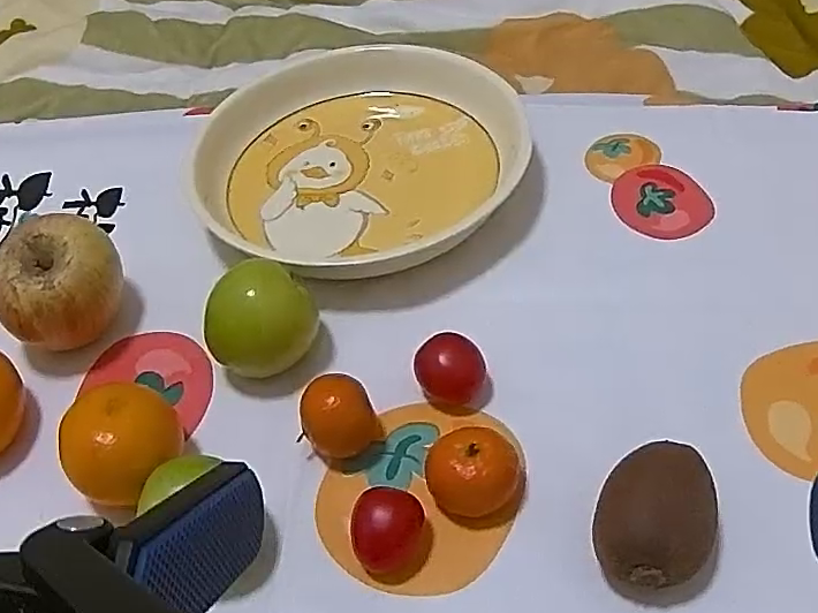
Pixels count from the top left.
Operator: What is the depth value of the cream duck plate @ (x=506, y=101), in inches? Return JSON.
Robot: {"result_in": 19.8}
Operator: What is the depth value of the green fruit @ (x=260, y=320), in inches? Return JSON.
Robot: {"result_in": 14.8}
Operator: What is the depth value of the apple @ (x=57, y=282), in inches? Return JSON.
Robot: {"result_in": 14.8}
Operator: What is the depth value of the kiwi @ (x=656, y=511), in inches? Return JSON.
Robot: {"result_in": 12.6}
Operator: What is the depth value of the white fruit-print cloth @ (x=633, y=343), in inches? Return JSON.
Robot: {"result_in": 16.5}
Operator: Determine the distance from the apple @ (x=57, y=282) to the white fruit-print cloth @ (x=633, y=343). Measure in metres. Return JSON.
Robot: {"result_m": 0.286}
